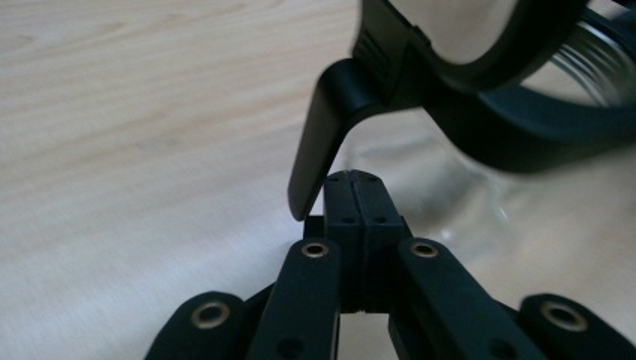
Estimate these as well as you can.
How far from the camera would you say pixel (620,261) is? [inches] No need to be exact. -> Around 6 inches.
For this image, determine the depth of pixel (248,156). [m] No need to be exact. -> Roughly 0.16 meters from the viewpoint.
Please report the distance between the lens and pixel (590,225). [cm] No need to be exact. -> Close to 16 centimeters.
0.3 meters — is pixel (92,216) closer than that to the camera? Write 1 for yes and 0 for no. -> 1
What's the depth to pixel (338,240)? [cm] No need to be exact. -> Pixel (338,240) sits about 8 centimeters away.
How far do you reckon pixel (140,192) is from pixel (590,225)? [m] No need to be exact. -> Around 0.21 meters, point to point.
